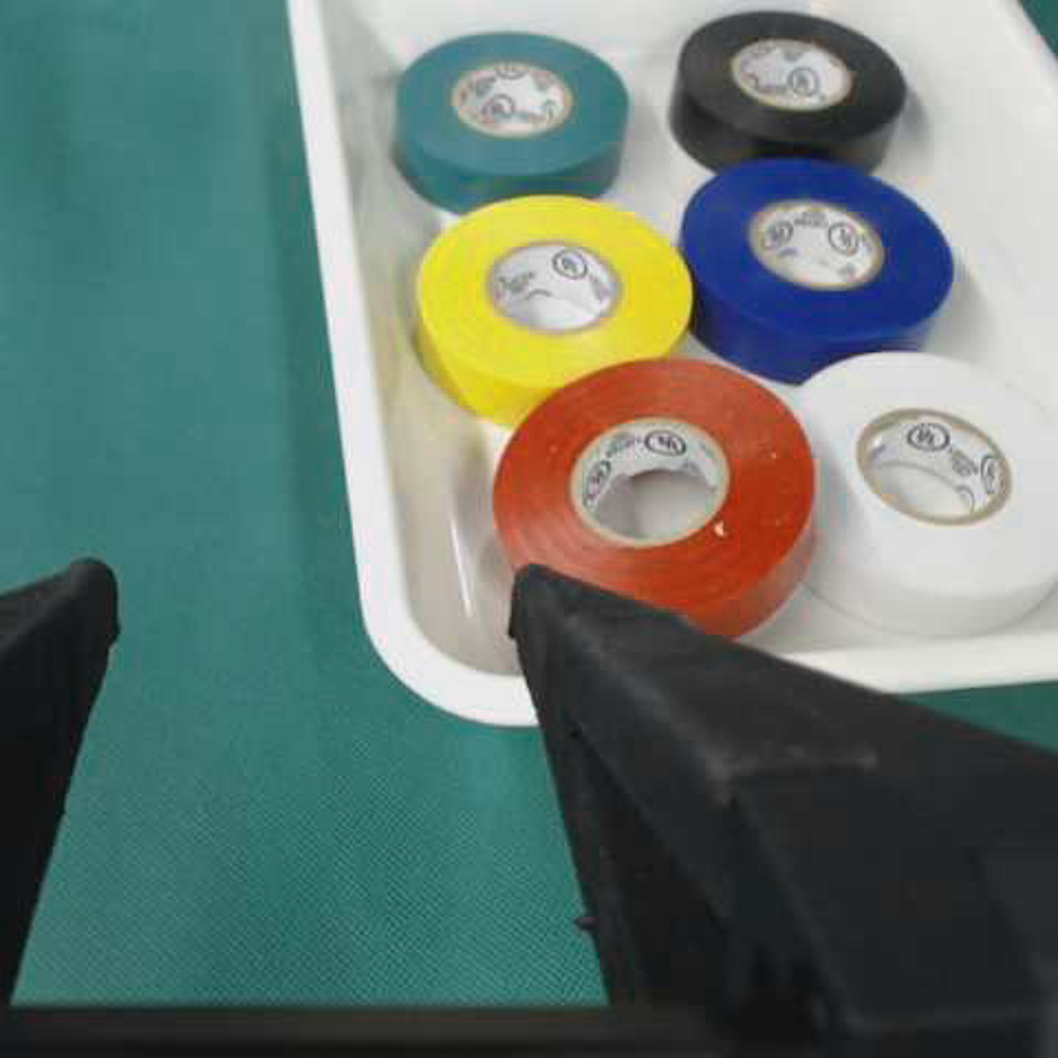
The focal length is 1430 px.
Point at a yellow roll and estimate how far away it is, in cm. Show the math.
Pixel: (545, 292)
Edge pixels: (422, 353), (665, 238)
Size in the image = sqrt((665 - 422)^2 + (353 - 238)^2) = 269 px
Actual size: about 7.7 cm
Depth = focal length * actual size / size in the image = 1430 * 7.7 / 269 = 40.9 cm
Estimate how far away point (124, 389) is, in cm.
39.5
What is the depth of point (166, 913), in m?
0.303
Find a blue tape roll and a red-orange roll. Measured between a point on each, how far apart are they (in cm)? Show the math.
Blue tape roll: pixel (821, 265), depth: about 40.2 cm
Red-orange roll: pixel (684, 417), depth: about 34.3 cm
Offset in the image plane: about 7.1 cm
Depth offset = 40.2 - 34.3 = 5.9 cm
Distance = sqrt(offset in the image plane^2 + depth offset^2) = sqrt(7.1^2 + 5.9^2) = 9.2 cm
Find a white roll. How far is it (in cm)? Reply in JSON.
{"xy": [937, 483], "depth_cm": 36.9}
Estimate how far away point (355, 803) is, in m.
0.318
